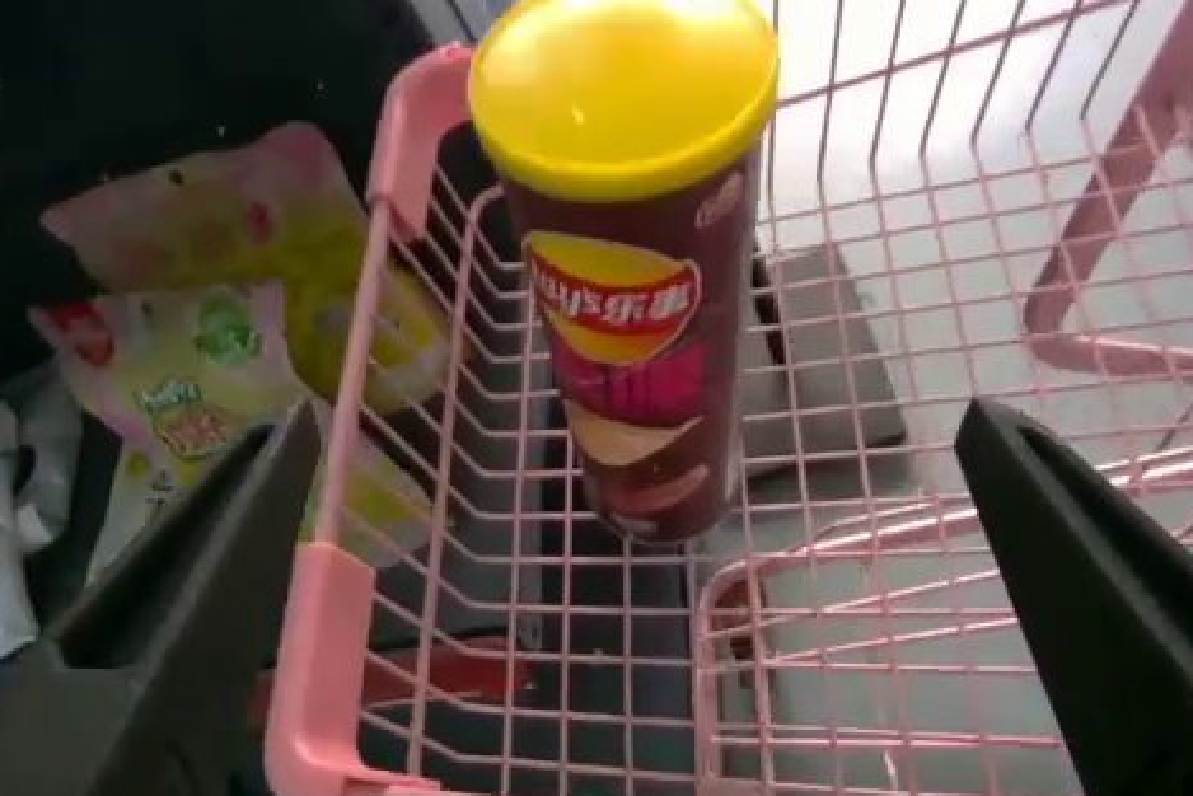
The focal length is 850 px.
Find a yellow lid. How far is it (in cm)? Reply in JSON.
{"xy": [619, 82], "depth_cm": 18.3}
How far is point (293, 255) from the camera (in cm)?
44.8
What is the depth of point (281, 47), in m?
0.39
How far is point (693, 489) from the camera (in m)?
0.31
